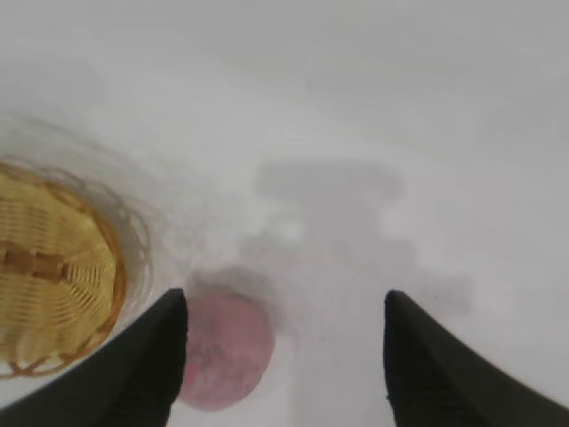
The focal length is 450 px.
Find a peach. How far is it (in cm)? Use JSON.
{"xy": [230, 350], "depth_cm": 22.9}
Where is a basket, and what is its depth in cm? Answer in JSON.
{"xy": [53, 279], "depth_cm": 27.1}
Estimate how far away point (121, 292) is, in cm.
24.5
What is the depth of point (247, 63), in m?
0.280
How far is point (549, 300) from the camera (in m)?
0.256
